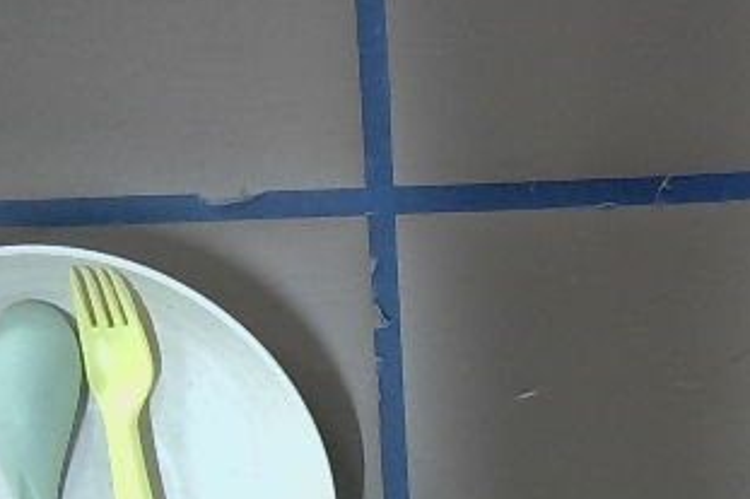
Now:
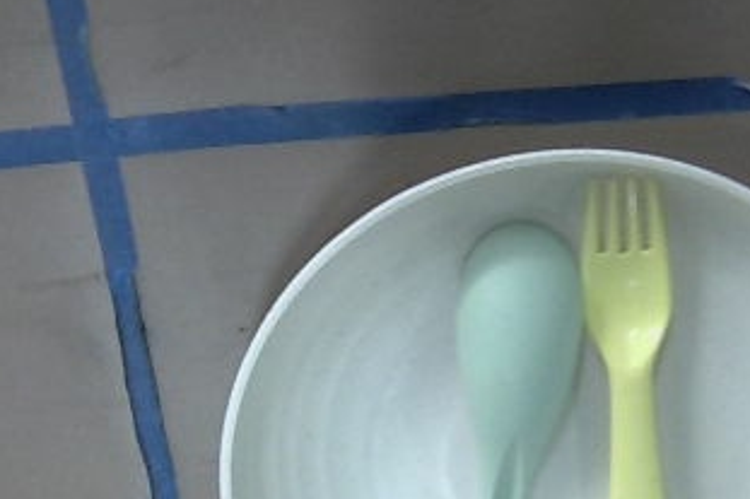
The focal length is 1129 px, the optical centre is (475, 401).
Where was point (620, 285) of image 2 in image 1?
[107, 353]
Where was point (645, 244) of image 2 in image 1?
[123, 321]
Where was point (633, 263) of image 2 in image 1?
[116, 336]
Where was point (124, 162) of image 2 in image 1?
out of view
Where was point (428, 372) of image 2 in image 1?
out of view
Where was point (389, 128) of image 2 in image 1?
out of view
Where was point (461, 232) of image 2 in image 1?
out of view
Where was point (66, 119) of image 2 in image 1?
out of view
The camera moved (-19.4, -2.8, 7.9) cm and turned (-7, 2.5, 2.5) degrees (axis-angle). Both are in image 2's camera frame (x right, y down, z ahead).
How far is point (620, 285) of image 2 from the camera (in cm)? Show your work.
Match in image 1: (107, 353)
Lens distortion: small
With the camera's turn undone = (107, 353) rotated by (7, -2.5, -2.5) degrees = (42, 229)
Parallax in x = 42 − 620 = -578 px
Pixels from centre = 42 − 475 = -433 px
Depth = (focal length × move right − pixels from centre × move ahead) ÷ parallax = (1129 × (-19.4) − (-433) × 7.9) ÷ (-578) = (-21902.6 − (-3420.7)) ÷ (-578) = -18481.9 ÷ (-578) = 32.0 cm
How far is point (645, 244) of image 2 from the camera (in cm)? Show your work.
Match in image 1: (123, 321)
Lens distortion: small
With the camera's turn undone = (123, 321) rotated by (7, -2.5, -2.5) degrees = (56, 195)
Parallax in x = 56 − 645 = -589 px
Pixels from centre = 56 − 475 = -419 px
Depth = (focal length × move right − pixels from centre × move ahead) ÷ parallax = (1129 × (-19.4) − (-419) × 7.9) ÷ (-589) = (-21902.6 − (-3310.1)) ÷ (-589) = -18592.5 ÷ (-589) = 31.6 cm
